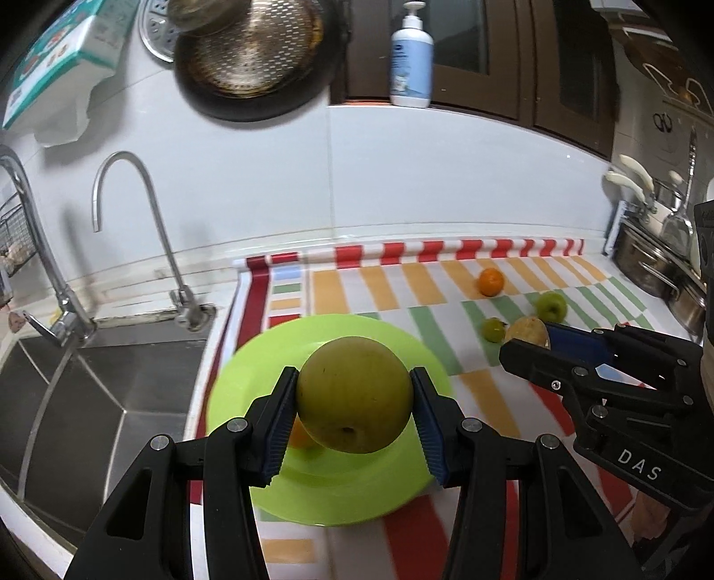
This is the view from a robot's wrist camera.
- the green plate at (366, 486) depth estimate: 169 millimetres.
- the big yellow-green pear at (354, 395) to the green plate at (366, 486) straight line: 127 millimetres.
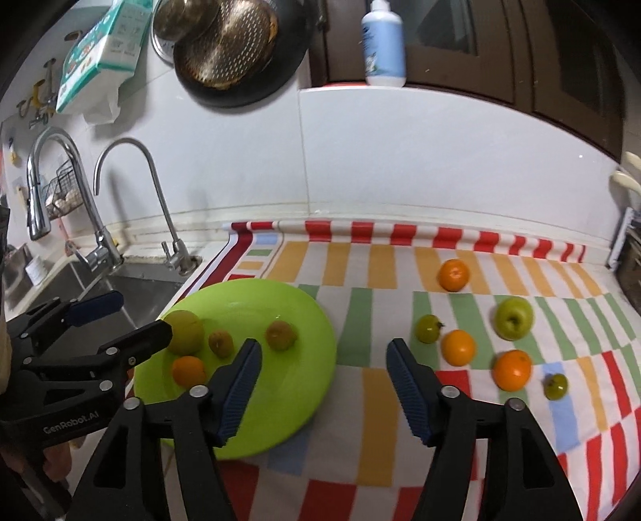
- the spot at (202, 414) depth estimate: 64 millimetres.
- the large yellow pear at (185, 332) to the orange at (188, 370) straight line: 42 millimetres.
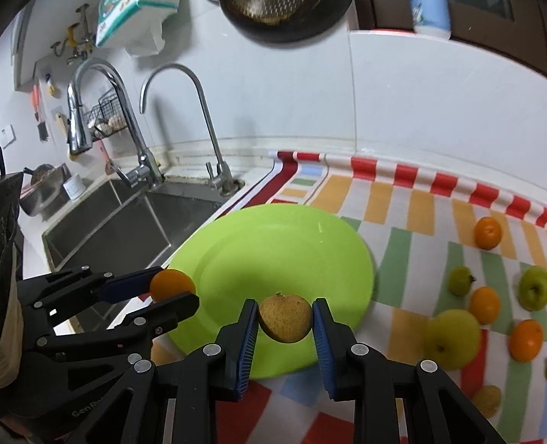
- the brownish fruit at (285, 318) depth estimate: 102 millimetres.
- the brownish fruit at (285, 318) to the spot at (352, 114) straight line: 340 millimetres.
